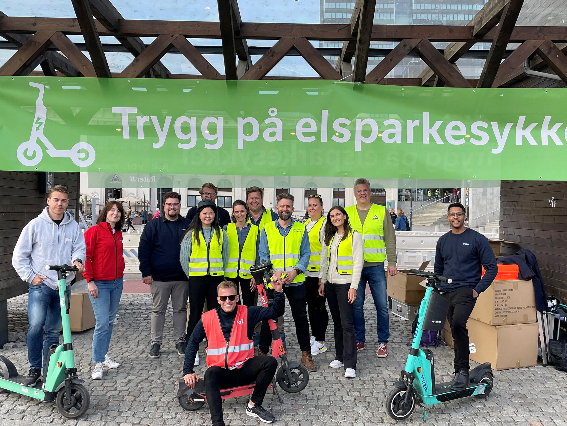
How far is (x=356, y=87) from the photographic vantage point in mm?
5216

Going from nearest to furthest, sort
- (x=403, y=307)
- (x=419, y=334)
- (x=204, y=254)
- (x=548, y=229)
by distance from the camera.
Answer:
1. (x=419, y=334)
2. (x=204, y=254)
3. (x=548, y=229)
4. (x=403, y=307)

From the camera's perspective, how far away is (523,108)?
16.8 ft

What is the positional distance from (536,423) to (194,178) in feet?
13.4

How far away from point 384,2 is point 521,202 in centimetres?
365

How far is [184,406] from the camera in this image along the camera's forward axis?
414cm

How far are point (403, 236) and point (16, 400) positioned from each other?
10.4 metres

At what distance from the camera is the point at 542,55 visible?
17.1ft

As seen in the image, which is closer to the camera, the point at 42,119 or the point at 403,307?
the point at 42,119

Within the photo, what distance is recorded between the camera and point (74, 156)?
207 inches

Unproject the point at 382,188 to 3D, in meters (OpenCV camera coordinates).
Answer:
(1.16, -0.29, 5.42)

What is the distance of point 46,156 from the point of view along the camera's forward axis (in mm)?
5259

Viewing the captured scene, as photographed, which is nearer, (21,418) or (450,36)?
(21,418)

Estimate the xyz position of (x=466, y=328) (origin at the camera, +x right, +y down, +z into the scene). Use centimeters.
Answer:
(176, 111, 446)

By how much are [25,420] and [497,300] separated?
15.4ft

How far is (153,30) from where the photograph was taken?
18.2 feet

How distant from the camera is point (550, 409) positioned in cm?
413

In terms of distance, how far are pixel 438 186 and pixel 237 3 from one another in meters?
3.05

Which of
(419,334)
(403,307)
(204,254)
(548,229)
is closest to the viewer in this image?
(419,334)

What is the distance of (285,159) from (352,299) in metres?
1.69

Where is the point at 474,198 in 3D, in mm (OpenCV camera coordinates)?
(9301, -715, 22393)

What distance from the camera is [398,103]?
5.21 m
